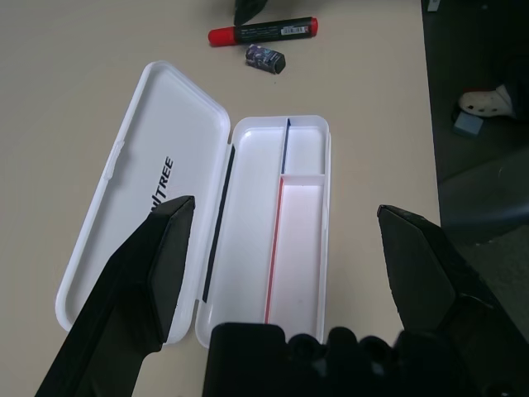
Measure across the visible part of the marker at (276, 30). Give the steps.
Actual size ~ 12.3 cm
Edge pixels: (208, 38), (317, 26)
Size in the image = sqrt((317 - 208)**2 + (38 - 26)**2) = 110 px
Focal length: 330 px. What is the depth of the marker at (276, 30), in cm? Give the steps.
Distance from the camera = focal length * actual size / size in the image = 330 * 12.3 / 110 = 36.9 cm
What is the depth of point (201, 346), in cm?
22.8
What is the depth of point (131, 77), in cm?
38.2
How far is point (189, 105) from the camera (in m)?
0.269
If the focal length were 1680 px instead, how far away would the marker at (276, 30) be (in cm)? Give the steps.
Distance from the camera = focal length * actual size / size in the image = 1680 * 12.3 / 110 = 187.9 cm
